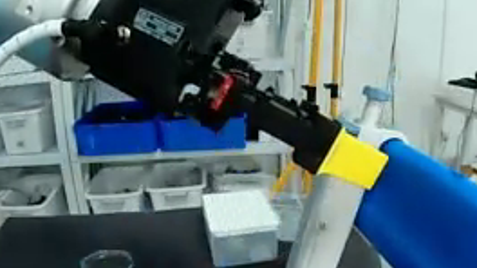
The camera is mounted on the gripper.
The white box @ column 241, row 220 appears at a camera distance of 57 cm.
To fit around the white box @ column 241, row 220, the fingers should spread 10 cm.
